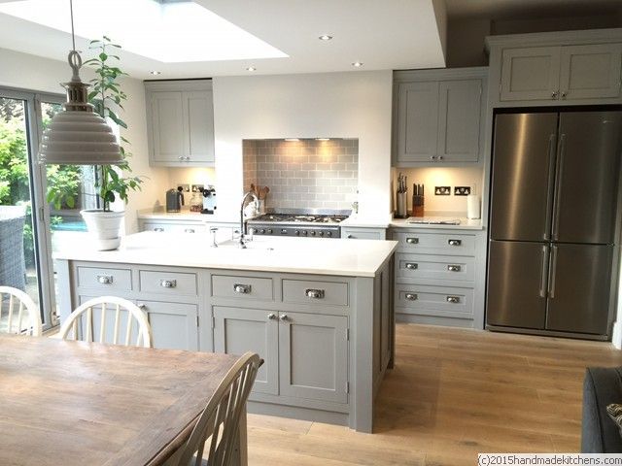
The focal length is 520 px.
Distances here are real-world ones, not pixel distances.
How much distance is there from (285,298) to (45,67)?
308 cm

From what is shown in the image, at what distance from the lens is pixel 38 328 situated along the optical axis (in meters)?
2.26

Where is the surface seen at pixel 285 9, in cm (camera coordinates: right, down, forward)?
(-14, -125, 289)

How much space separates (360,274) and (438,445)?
3.35ft

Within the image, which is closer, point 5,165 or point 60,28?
point 60,28

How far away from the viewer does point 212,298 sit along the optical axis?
10.00ft

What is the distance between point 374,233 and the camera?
4.73 metres

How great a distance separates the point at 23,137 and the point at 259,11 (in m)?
2.50

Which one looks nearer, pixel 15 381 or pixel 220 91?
pixel 15 381

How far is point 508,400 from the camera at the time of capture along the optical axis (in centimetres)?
329

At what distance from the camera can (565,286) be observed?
14.2 feet

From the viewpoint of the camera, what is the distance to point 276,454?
271 cm

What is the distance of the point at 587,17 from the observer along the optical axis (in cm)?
461

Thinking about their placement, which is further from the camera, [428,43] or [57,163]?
[428,43]

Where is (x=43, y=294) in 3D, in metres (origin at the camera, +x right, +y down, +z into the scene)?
(-2.31, 0.53, 4.47)

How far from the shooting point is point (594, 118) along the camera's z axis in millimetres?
4082

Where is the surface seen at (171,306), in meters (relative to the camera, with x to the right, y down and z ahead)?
(-0.84, 0.44, 3.13)

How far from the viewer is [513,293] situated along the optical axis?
4.46 m

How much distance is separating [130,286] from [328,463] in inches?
61.5

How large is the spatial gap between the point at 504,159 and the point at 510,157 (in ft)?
0.16

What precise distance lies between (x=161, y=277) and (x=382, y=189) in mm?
2551

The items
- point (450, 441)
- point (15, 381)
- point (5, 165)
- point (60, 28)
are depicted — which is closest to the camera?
point (15, 381)

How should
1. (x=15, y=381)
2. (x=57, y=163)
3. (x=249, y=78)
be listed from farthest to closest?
(x=249, y=78) > (x=57, y=163) > (x=15, y=381)
